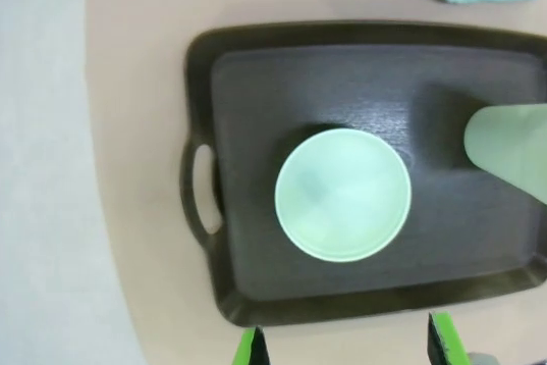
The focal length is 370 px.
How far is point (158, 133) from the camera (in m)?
0.326
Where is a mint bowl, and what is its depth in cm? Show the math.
Pixel: (343, 196)
Edge pixels: (274, 195), (411, 195)
Apparent size = 411 - 274 = 137 px
Physical size ≈ 12.6 cm
Distance from the camera = focal length × physical size / apparent size = 370 × 12.6 / 137 = 34.0 cm
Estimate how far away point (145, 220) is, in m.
0.345
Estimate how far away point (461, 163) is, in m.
0.399
